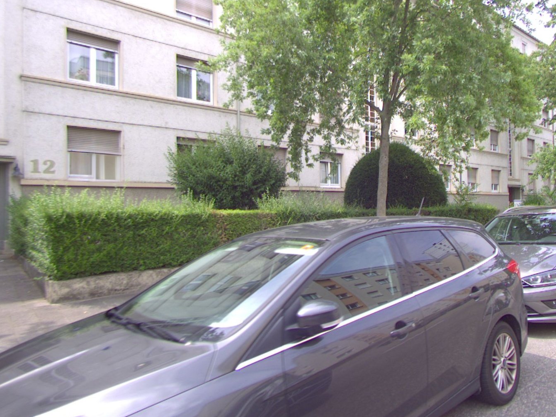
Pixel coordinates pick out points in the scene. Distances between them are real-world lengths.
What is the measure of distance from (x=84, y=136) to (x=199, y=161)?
4934 millimetres

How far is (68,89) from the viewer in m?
13.6

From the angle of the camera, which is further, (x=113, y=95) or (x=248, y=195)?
(x=113, y=95)

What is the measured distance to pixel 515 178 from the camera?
32.3 metres

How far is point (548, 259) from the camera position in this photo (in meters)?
4.83

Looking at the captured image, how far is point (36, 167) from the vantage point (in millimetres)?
13094

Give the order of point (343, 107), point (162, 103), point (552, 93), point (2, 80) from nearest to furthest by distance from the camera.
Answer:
1. point (343, 107)
2. point (2, 80)
3. point (162, 103)
4. point (552, 93)

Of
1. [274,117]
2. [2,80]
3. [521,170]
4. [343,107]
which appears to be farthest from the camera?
[521,170]

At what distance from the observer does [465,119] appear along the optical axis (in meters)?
8.10

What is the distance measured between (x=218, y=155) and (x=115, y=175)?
5.13 meters

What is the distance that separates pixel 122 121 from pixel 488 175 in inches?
1012

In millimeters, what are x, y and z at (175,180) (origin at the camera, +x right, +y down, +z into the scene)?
(-2954, -790, 12224)

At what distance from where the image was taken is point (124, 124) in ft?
47.7

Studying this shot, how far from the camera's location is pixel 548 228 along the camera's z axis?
7.40m

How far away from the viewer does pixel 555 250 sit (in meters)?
4.94

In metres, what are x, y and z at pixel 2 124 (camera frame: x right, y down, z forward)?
(-8.06, -2.38, 12.76)

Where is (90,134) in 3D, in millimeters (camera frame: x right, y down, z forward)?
(-6152, -2376, 14129)

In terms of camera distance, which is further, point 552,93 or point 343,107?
point 552,93

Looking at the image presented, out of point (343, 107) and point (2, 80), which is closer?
point (343, 107)

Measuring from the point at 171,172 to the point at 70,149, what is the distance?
3.88 meters

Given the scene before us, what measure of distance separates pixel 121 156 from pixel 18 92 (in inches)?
131

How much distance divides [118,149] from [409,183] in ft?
33.5

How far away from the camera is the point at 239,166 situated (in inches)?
437
